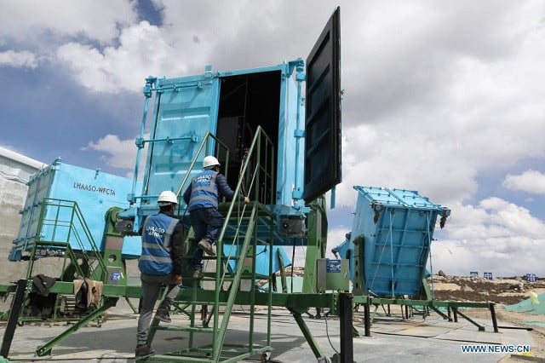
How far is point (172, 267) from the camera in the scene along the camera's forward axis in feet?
15.0

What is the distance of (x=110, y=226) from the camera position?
10.8 m

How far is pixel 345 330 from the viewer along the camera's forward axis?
14.6ft

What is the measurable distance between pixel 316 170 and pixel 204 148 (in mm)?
2501

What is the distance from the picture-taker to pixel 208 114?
7551 mm

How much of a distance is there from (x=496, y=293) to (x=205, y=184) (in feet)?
106

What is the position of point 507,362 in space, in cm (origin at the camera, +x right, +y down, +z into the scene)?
(308, 236, 534)

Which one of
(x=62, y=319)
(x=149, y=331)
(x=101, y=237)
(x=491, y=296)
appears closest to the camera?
(x=149, y=331)

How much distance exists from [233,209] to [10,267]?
10.5 metres

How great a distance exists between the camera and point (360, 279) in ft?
39.1

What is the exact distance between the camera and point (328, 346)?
22.5 ft

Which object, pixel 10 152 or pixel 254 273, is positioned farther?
pixel 10 152

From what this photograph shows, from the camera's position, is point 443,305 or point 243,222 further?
point 443,305

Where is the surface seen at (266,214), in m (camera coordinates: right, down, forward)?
(-0.09, 0.48, 5.96)

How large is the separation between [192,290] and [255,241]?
951mm

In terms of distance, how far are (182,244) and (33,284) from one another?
247 cm

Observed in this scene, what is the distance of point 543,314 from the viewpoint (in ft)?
57.6

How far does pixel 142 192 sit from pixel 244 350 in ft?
11.8

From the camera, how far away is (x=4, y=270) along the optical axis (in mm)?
12703

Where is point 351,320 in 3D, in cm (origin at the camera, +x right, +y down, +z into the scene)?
(87, 153, 450)

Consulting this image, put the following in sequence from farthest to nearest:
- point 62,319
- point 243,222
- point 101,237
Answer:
1. point 101,237
2. point 62,319
3. point 243,222

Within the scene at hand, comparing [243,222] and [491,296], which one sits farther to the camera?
[491,296]

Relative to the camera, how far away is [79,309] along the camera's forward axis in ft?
34.7
